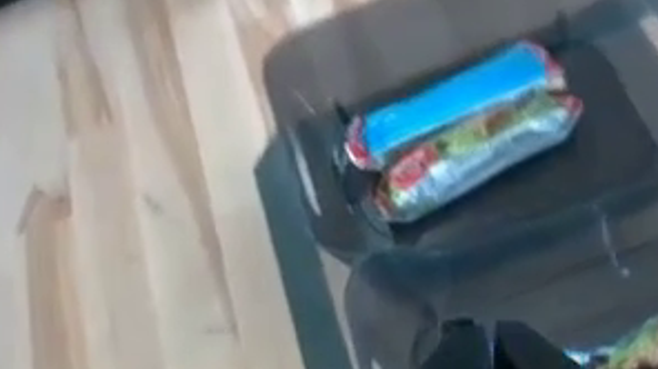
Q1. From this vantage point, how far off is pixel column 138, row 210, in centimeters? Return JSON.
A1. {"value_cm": 47.6}

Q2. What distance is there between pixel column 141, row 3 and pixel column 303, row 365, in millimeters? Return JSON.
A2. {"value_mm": 316}

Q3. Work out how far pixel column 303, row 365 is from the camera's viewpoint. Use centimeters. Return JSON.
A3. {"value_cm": 38.9}

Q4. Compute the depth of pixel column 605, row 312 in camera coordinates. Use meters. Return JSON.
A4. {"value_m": 0.344}

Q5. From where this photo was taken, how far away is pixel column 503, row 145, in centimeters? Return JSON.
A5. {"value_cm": 38.3}

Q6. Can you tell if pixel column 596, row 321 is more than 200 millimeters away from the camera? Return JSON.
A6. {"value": true}

